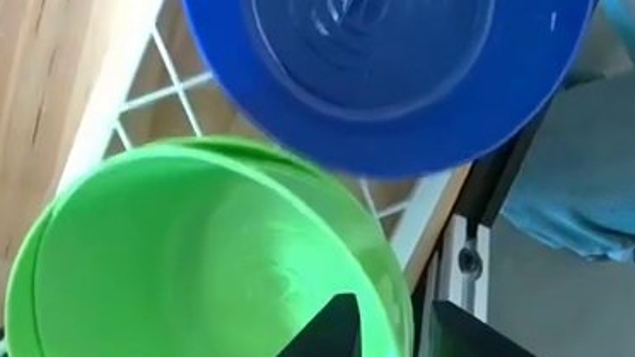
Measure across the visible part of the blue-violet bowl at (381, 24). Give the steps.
Physical span ≈ 11.2 cm
Edges: (197, 45), (579, 45)
Span in the image = 579 − 197 = 382 px
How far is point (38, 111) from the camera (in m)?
0.20
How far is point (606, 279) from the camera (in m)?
1.16
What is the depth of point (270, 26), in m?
0.19
